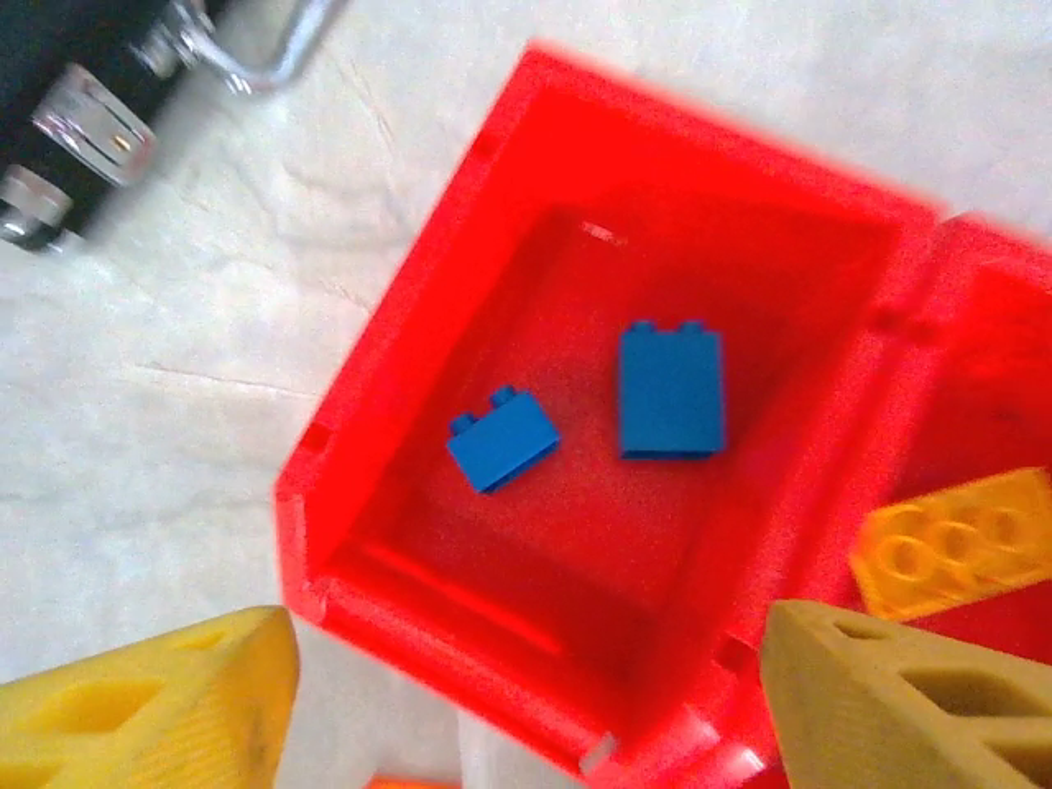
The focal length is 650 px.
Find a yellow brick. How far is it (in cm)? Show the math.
Location: (954, 551)
Opposite edges: (941, 490), (974, 601)
Span in pixels = √((974 − 941)² + (601 − 490)²) = 116 px
Actual span ≈ 3.4 cm
Depth = focal length × actual span / span in pixels = 650 × 3.4 / 116 = 19.1 cm
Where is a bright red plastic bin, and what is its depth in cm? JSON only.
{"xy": [411, 313], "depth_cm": 16.7}
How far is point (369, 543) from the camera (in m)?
0.218
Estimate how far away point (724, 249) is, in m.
0.208
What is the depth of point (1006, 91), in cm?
24.9
